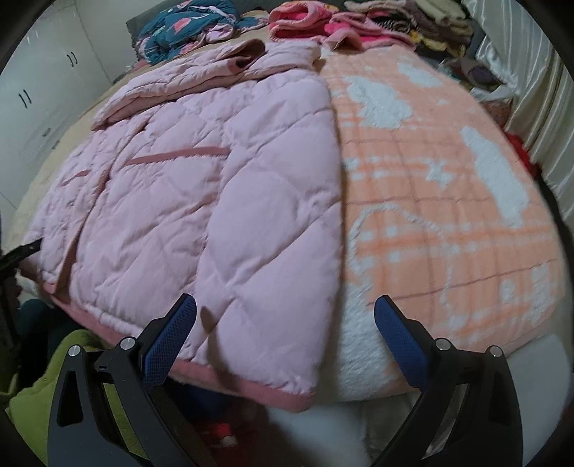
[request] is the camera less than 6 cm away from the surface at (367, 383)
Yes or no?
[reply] no
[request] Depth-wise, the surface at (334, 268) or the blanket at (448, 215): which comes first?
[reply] surface at (334, 268)
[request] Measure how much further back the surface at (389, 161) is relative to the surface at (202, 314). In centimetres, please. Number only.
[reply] 6.2
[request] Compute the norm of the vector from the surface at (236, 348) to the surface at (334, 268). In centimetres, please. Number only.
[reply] 7.2
